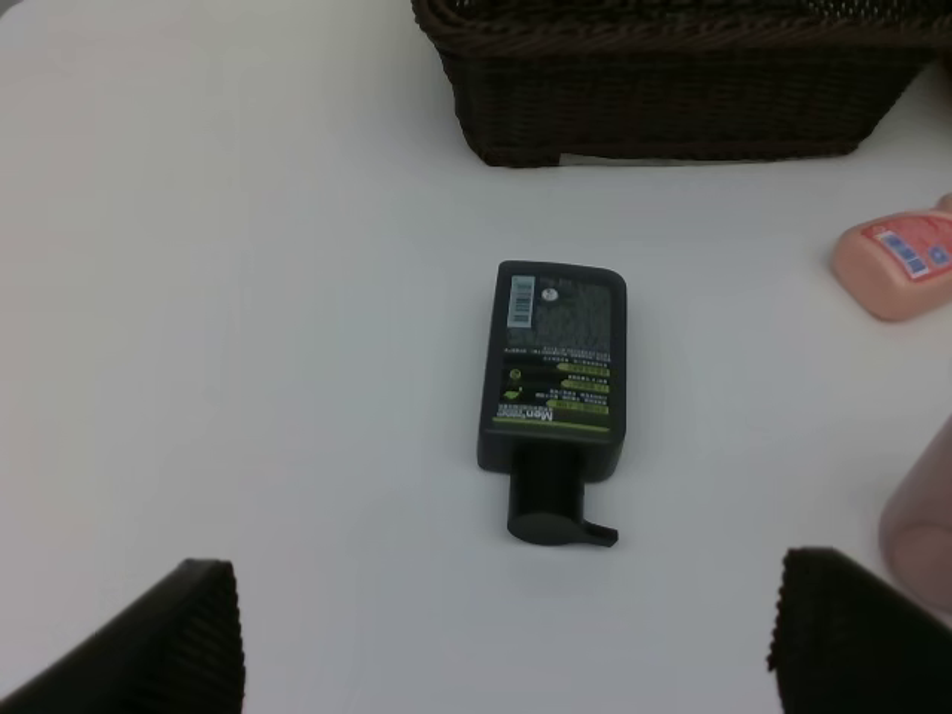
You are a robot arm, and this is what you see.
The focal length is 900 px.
Prompt: If you slide a card upward over the picture from the bottom, which of the pink bottle seen at <900, 264> or the cup seen at <922, 521> disappears sooner?
[A] the pink bottle
[B] the cup
Response: [B] the cup

Prompt: When the gripper slides sideways to push the cup seen at <922, 521>, which side of the gripper leads, left or right, from the camera's view?
[A] right
[B] left
Response: [A] right

Prompt: Suppose a robot must pull the pink bottle seen at <900, 264>, not push it, so it lines up with the image centre. Which side of the pink bottle seen at <900, 264> should the gripper hold, left or right?
[A] right
[B] left
Response: [B] left

Prompt: If this photo were flipped top-to-bottom, which side of the cup seen at <922, 521> would the pump bottle seen at <552, 390> be on: right or left?
[A] left
[B] right
Response: [A] left

Prompt: Seen from the camera, which direction should I sweep my arm to get from the pump bottle seen at <552, 390> over to the pink bottle seen at <900, 264>: right or left?
[A] left
[B] right
Response: [B] right

